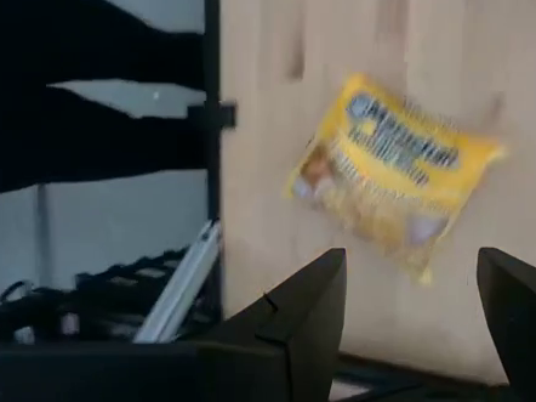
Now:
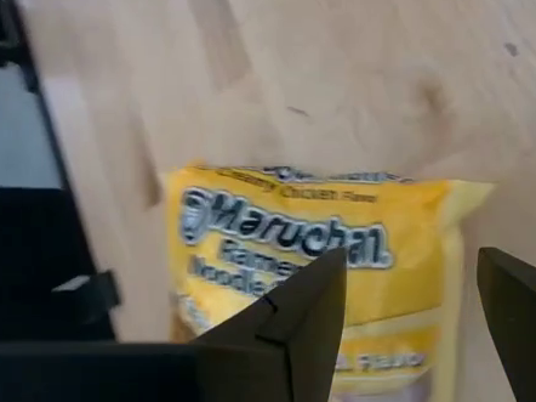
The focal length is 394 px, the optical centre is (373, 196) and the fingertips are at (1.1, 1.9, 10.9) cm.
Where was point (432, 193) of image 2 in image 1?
[485, 147]
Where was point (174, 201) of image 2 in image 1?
[347, 93]
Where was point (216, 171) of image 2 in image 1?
[376, 88]
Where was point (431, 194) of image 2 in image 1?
[484, 147]
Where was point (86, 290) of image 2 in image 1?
[202, 109]
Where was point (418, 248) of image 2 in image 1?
[471, 169]
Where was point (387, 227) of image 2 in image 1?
[460, 153]
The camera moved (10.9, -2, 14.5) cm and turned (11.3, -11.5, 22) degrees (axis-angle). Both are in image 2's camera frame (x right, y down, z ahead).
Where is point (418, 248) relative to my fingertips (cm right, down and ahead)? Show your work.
In image 1: (471, 169)
Lens distortion: small
Without the rotation = (471, 169) rotated by (-11.3, 11.5, -22) degrees = (555, 193)
Shift in x = 555 − 418 = 137 px
Pixels from centre = 555 − 373 = 182 px
Depth = (focal length × move right − pixels from centre × move ahead) / shift = (394 × 10.9 − 182 × 14.5) / 137 = (4294.6 − 2639) / 137 = 1655.6 / 137 = 12.1 cm
Right of the camera = (x − centre x) × depth / focal length = (418 − 373) × 12.1 / 394 = 1.4 cm
Down from the camera = (y − centre y) × depth / focal length = (248 − 196) × 12.1 / 394 = 1.6 cm
From the fingertips = (right, down, depth) − fingertips = (1.4, 1.6, 12.1) − (1.1, 1.9, 10.9) = (0.3, -0.3, 1.2) cm
If I closed now, would that point be between the fingertips? maybe
